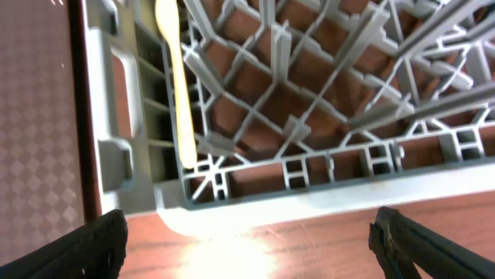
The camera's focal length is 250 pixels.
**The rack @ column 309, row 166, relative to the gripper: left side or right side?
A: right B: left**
A

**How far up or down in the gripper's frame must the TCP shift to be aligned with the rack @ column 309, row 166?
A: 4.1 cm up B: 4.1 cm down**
B

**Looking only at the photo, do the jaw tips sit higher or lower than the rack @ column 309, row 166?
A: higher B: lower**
B

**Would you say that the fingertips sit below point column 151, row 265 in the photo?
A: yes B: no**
B

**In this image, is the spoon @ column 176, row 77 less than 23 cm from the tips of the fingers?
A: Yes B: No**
A

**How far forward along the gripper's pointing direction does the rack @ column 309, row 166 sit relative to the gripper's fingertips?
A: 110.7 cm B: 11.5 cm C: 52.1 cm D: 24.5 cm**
B

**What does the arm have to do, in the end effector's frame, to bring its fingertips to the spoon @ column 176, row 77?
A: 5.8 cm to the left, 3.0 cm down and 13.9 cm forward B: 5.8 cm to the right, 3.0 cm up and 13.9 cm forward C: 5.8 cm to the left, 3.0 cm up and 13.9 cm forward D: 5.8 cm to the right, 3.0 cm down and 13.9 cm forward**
C

